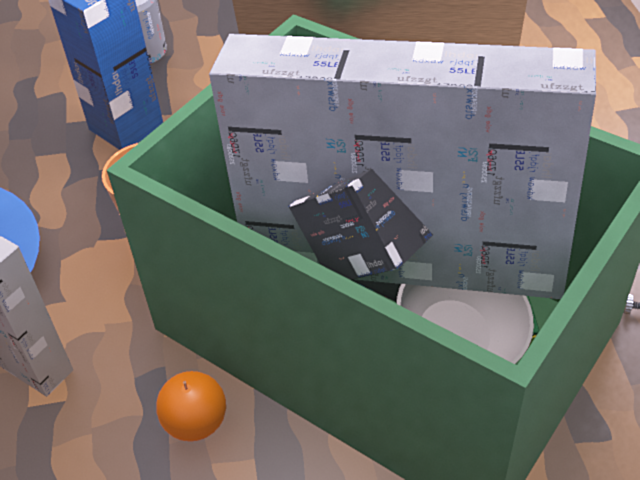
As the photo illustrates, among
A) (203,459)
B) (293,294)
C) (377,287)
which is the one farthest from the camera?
(377,287)

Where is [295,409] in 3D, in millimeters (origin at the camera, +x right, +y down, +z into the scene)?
(-22, 155, 828)

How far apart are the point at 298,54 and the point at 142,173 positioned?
0.196 meters

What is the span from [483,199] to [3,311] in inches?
16.06

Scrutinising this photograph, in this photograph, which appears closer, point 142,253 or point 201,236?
point 201,236

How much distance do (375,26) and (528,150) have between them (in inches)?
16.80

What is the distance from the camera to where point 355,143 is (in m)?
0.654

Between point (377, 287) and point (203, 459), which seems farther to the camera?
point (377, 287)

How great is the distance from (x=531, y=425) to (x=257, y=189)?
0.902ft

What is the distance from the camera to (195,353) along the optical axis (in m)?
0.885

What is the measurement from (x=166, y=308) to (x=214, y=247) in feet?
0.531

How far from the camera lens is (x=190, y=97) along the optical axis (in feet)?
3.780

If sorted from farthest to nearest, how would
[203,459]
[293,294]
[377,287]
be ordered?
[377,287]
[203,459]
[293,294]

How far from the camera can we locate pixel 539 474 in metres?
0.782

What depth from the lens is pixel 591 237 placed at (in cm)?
81.7

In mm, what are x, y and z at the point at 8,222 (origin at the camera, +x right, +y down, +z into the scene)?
(-345, -19, 1000)

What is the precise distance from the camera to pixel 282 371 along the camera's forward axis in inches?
31.18

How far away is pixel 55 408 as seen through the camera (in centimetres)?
85.1

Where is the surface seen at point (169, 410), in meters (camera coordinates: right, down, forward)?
(-0.131, 0.148, 0.785)

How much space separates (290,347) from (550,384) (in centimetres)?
21.3

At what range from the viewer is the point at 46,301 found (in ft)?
3.079

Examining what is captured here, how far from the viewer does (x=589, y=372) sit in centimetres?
84.5
